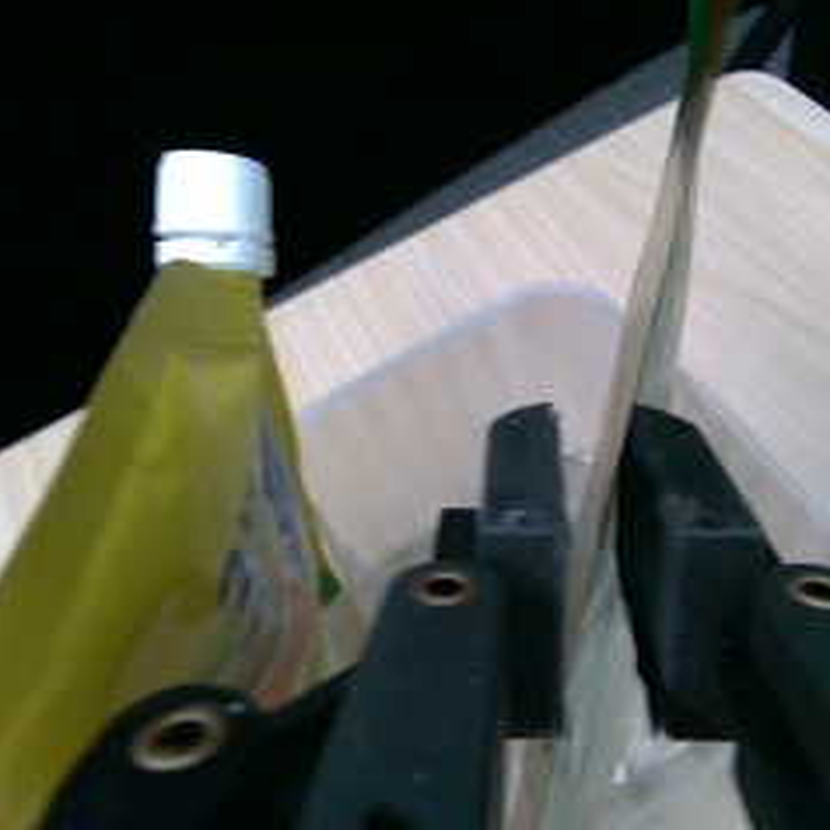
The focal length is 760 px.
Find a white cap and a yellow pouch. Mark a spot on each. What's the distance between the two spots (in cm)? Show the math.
White cap: at (215, 211), depth ≈ 13.9 cm
Yellow pouch: at (152, 593), depth ≈ 8.6 cm
Gap in the image plane ≈ 5.9 cm
Depth gap = 13.9 − 8.6 = 5.3 cm
Distance = √(gap in the image plane² + depth gap²) = √(5.9² + 5.3²) = 7.9 cm
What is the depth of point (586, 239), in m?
0.39
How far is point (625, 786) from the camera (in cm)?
24.8
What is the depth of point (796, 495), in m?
0.20
